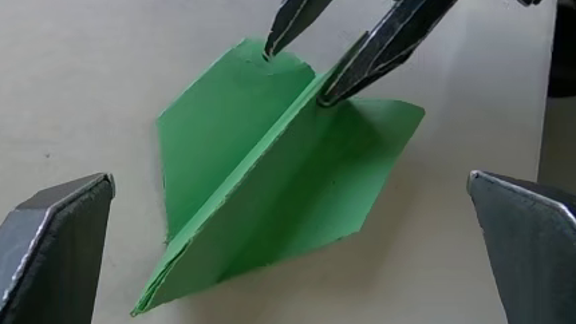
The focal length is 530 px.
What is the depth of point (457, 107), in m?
0.251
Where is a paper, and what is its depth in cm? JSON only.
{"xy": [247, 111], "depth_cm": 22.1}
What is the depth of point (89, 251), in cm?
8.9
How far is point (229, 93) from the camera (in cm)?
22.5
